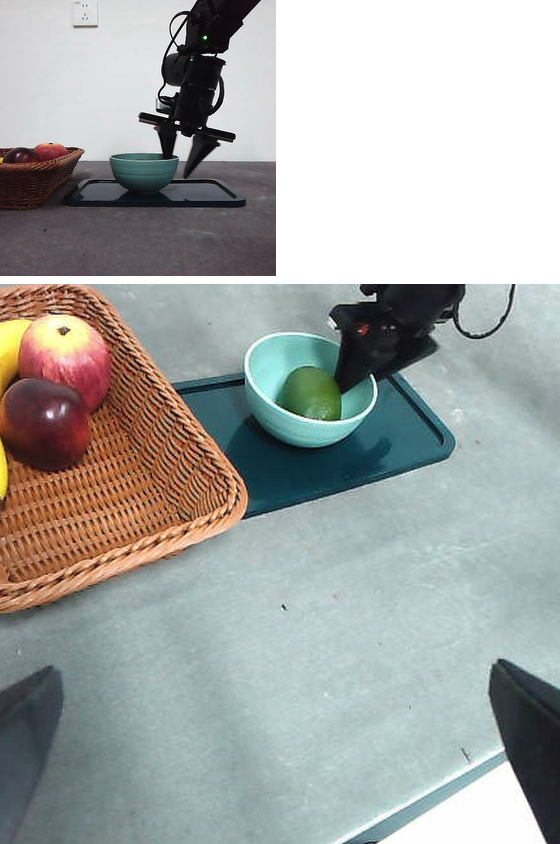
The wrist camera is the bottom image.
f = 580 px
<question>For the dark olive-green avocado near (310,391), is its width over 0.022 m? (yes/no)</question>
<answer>Yes.</answer>
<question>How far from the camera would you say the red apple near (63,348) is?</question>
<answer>The depth is 0.430 m.</answer>
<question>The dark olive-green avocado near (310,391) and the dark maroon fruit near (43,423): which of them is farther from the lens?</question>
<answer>The dark olive-green avocado is further away.</answer>
